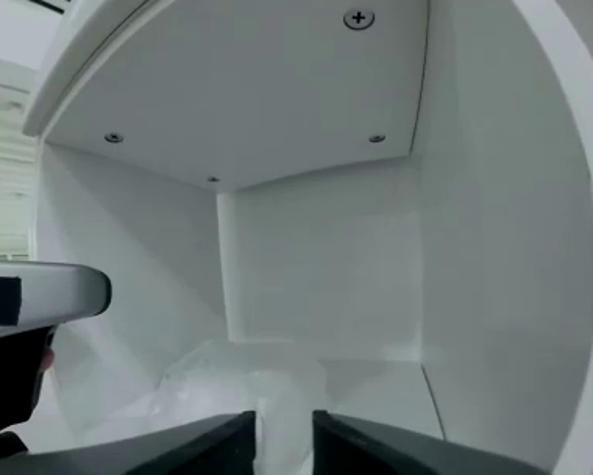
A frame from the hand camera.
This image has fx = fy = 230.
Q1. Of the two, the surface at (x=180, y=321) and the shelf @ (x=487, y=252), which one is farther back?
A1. The surface at (x=180, y=321).

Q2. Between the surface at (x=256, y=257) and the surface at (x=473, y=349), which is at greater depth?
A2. The surface at (x=256, y=257).

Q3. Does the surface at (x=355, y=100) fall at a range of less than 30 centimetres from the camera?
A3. Yes.

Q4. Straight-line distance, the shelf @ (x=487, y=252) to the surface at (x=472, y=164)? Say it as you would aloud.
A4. Four centimetres.

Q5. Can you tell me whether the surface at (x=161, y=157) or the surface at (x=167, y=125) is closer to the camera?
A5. The surface at (x=167, y=125).

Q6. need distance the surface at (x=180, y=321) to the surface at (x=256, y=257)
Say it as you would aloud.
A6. Thirteen centimetres.

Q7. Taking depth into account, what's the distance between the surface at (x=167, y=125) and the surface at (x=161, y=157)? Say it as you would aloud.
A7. Five centimetres.

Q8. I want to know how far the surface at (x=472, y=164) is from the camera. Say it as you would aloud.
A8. Nine centimetres.

